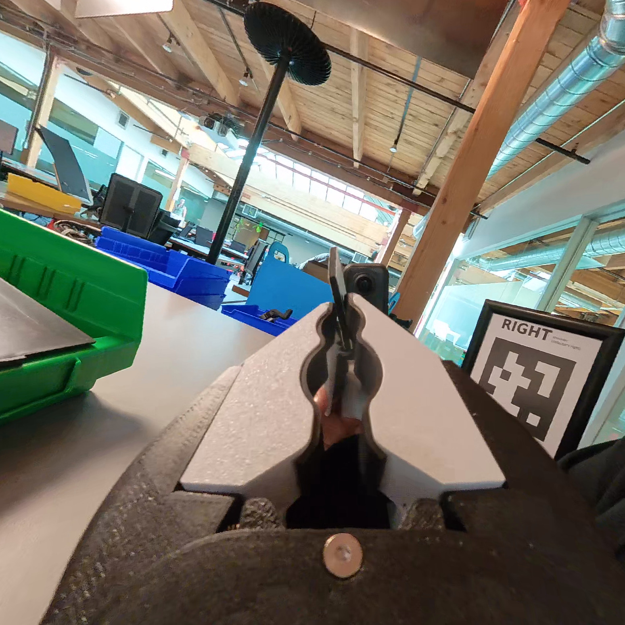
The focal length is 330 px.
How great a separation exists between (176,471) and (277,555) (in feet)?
0.098

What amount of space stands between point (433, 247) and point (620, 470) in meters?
1.511

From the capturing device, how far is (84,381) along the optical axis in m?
0.225

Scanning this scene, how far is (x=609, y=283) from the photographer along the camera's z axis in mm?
3530

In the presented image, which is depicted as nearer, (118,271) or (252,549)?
(252,549)

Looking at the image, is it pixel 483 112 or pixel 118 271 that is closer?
pixel 118 271

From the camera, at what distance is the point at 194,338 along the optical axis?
1.598 ft

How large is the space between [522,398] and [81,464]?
0.649 meters

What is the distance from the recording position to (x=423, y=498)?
5.9 cm

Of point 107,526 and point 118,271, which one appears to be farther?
point 118,271

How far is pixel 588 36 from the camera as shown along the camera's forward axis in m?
1.693

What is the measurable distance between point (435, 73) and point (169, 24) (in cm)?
324.2

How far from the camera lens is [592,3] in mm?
1674

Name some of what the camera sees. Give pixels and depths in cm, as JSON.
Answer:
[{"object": "green bin", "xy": [59, 283], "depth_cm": 27.0}, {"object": "thin black plate", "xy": [335, 279], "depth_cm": 13.2}, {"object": "grey table", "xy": [38, 472], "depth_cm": 17.8}]

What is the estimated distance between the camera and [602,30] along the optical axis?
60.95 inches

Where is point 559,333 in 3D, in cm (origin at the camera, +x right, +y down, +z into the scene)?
(43.9, 3.9, 53.4)

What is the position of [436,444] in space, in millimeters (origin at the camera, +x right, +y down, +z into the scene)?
(27, 29, 67)

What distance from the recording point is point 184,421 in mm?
79
